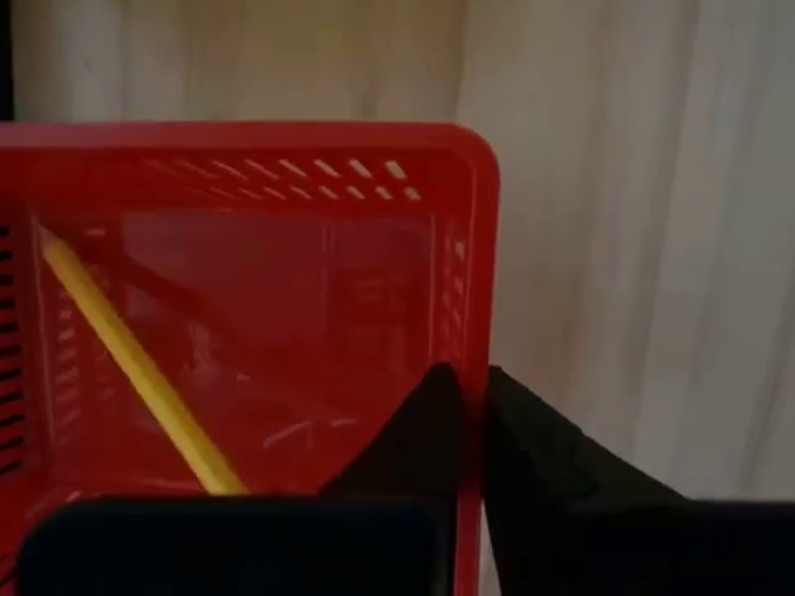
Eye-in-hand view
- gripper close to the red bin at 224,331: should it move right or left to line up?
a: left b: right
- a
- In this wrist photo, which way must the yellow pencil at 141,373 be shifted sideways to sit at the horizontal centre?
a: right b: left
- a
